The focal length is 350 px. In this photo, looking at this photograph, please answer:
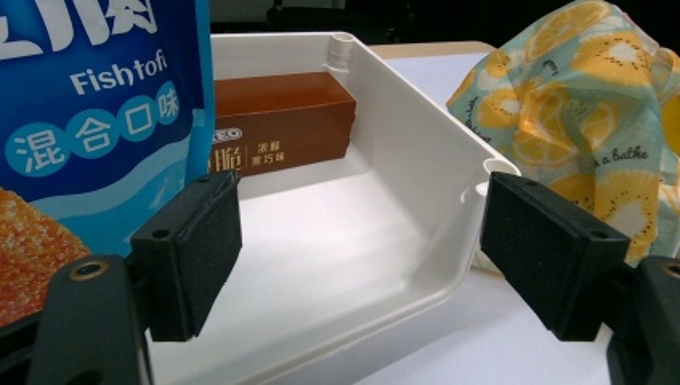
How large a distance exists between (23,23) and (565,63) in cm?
24.8

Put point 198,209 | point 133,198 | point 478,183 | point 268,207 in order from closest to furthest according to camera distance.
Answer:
point 198,209 → point 133,198 → point 478,183 → point 268,207

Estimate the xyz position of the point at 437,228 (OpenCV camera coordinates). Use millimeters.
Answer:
(63, 23, 224)

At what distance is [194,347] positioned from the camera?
6.60 inches

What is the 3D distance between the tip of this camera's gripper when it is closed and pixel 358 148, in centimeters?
18.3

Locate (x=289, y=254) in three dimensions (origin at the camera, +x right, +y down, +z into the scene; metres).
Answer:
(-0.031, 0.038, 0.214)

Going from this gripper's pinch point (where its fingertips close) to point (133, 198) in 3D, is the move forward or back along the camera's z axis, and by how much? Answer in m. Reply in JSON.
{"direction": "forward", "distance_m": 0.025}

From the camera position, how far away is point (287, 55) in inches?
10.65

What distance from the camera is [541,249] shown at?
8.4cm

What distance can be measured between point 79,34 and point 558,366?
10.23 inches

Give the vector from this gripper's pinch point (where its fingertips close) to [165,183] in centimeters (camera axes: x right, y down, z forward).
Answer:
(-8.4, -0.6, 3.7)

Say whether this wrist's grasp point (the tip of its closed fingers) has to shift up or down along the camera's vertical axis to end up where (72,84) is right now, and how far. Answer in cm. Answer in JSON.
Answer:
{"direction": "up", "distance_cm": 3.6}

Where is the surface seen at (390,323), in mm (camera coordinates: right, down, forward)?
(24, 62, 164)

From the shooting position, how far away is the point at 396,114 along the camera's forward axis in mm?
244

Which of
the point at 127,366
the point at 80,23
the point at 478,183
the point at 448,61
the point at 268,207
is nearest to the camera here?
the point at 127,366

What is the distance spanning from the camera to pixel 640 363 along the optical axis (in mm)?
64

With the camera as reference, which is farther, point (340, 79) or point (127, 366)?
point (340, 79)

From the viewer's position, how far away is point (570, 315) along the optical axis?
0.076 metres

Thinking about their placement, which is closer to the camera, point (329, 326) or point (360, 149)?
point (329, 326)

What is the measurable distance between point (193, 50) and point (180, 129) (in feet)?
0.108

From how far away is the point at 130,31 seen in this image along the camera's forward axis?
0.376ft

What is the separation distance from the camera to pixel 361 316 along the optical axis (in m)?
0.186

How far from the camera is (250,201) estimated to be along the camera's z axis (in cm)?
24.1

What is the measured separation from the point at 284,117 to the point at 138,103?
0.118 m

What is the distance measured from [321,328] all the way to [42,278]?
12.1cm

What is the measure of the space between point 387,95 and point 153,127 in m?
0.164

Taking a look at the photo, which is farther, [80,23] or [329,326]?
[329,326]
